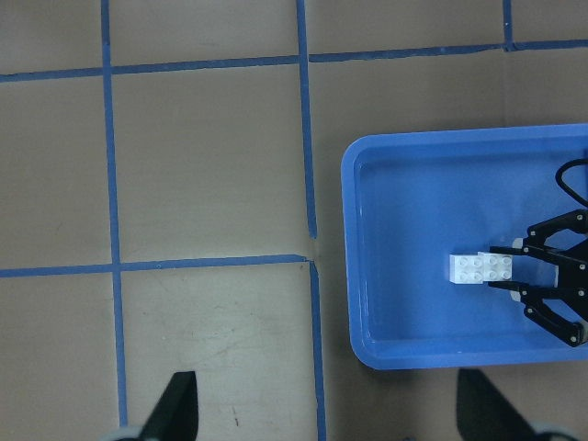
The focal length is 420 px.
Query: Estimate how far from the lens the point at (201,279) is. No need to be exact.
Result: 52 cm
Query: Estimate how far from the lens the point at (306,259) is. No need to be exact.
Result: 52 cm
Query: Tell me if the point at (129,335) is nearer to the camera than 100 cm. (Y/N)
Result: Y
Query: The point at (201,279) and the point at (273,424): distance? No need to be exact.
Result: 20 cm
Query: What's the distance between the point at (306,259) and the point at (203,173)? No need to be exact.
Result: 16 cm
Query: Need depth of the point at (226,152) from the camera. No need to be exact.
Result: 52 cm
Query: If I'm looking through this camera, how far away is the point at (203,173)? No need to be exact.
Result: 52 cm
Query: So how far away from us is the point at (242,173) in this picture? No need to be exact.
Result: 52 cm
